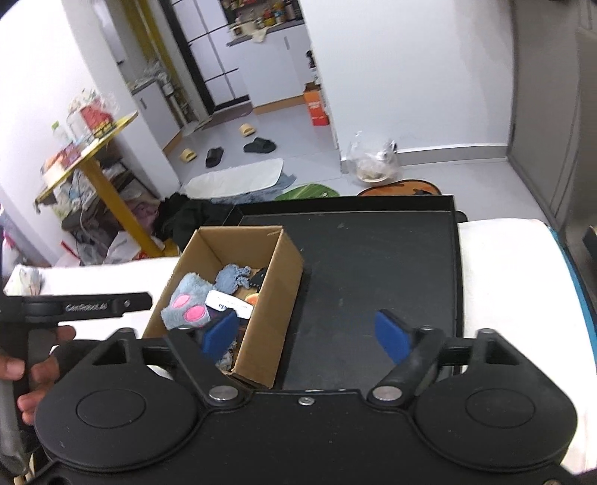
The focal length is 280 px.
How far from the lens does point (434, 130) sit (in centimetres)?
111.2

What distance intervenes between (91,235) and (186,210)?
615mm

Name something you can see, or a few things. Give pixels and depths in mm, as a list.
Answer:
- black tray (376, 260): 387 mm

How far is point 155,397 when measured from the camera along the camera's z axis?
0.049 meters

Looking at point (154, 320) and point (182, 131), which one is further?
point (182, 131)

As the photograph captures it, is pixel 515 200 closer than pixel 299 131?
Yes

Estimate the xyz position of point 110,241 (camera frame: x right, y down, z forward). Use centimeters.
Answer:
(-99.1, -2.1, 116.1)

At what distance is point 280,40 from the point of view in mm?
1765

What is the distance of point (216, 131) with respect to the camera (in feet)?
7.657

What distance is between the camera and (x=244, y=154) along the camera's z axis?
1786 millimetres

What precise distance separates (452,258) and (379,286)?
0.112 meters

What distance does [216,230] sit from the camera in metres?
0.387

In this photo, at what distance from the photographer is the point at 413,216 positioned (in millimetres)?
413

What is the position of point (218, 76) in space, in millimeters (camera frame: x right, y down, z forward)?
(-928, -1791, 2455)

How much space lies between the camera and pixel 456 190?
1.075 meters

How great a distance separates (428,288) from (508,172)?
45.83 inches

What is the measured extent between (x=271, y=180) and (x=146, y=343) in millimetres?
1428

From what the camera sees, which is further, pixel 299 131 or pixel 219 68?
pixel 219 68
